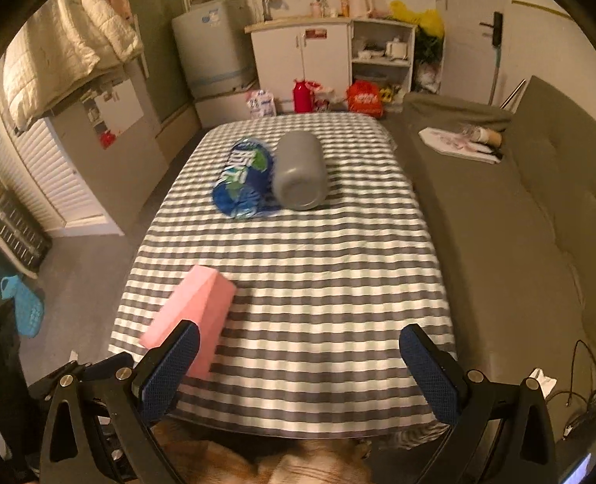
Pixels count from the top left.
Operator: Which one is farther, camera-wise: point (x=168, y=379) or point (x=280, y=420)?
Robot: Point (x=280, y=420) is the farther one.
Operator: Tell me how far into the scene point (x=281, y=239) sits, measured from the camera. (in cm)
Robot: 28.7 cm, roughly.
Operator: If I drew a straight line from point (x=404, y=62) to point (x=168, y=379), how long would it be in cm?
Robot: 215.5 cm or so.
